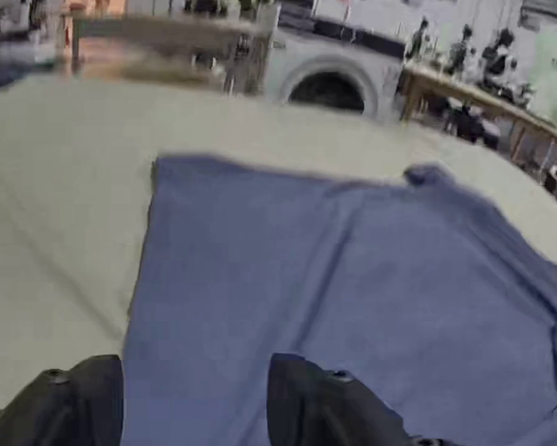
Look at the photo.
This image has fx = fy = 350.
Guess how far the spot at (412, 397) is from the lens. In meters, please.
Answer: about 0.264 m
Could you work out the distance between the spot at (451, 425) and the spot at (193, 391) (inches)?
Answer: about 8.5 in
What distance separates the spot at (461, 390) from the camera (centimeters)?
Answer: about 27.9 cm
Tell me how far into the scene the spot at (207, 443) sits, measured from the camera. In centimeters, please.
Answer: about 19.2 cm
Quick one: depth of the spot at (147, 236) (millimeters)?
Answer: about 333 mm
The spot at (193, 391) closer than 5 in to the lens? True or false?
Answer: false
